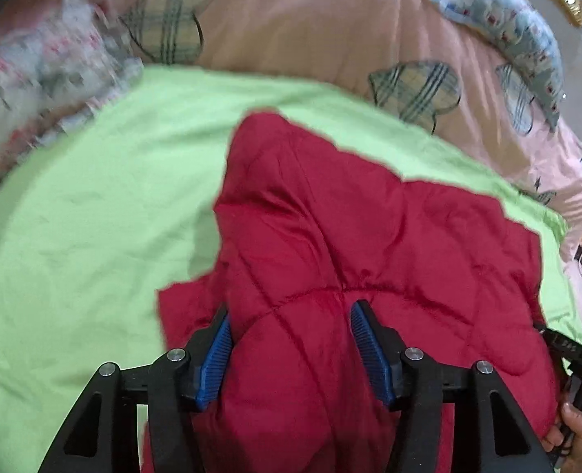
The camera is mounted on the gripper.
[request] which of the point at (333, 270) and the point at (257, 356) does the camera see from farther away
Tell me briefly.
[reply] Farther: the point at (333, 270)
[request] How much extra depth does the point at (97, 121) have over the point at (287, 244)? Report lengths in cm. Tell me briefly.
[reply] Just about 16.7cm.
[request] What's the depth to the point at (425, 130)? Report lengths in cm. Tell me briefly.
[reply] It's roughly 41.9cm from the lens.
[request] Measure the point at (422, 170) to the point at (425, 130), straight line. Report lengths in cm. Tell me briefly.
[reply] 12.3cm or so.
